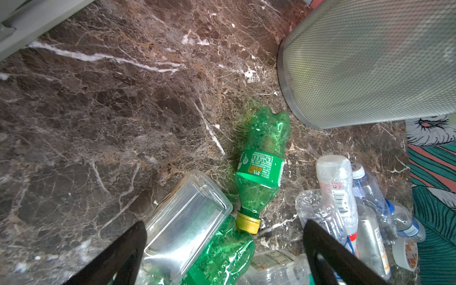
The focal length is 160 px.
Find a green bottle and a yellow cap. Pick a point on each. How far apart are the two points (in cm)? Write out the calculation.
Green bottle: at (260, 166), depth ≈ 20.3 cm
Yellow cap: at (247, 224), depth ≈ 20.0 cm
Difference across the image ≈ 6.8 cm
Depth difference = 20.3 - 20.0 = 0.3 cm
Total distance = √(difference across the image² + depth difference²) = √(6.8² + 0.3²) = 6.8 cm
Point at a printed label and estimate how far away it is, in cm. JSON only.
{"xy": [377, 230], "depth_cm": 31.1}
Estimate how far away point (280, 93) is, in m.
0.317
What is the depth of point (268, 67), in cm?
30.8
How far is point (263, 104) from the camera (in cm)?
29.1
